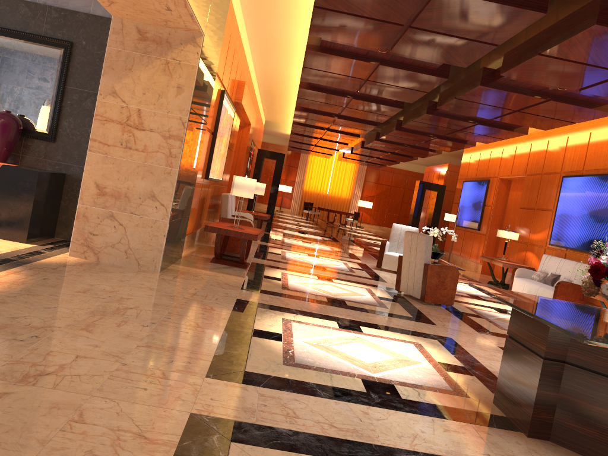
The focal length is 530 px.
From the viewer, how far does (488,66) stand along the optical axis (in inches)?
383

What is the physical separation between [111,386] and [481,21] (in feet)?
15.8

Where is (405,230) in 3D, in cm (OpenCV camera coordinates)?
(209, 48, 1081)

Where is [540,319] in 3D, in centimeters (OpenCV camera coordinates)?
(137, 65, 305)

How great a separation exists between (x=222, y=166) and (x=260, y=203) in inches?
796

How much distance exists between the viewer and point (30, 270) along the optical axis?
4.93 m

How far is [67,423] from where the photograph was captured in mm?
2308

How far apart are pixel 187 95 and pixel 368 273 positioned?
5.10 m

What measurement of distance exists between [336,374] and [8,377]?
202 cm

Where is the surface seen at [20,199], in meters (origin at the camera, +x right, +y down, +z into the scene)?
(-3.31, -0.08, 6.14)

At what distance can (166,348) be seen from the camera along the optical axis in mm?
3525

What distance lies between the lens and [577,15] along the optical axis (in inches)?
210

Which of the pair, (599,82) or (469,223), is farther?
(469,223)

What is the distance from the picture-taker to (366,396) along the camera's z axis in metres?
3.35

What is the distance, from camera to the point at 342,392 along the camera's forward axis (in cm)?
334

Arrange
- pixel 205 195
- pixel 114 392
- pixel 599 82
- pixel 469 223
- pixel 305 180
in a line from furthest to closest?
pixel 305 180
pixel 469 223
pixel 205 195
pixel 599 82
pixel 114 392

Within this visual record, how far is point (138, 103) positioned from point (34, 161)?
6.68ft

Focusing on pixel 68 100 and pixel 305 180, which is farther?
pixel 305 180

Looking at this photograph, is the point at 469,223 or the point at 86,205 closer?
the point at 86,205

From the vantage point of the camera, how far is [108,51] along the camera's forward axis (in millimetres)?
5878

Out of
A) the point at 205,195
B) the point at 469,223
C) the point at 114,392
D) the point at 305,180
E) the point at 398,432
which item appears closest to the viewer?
the point at 114,392

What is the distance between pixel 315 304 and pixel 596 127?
7354mm

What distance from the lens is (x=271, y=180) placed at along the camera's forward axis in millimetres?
30247
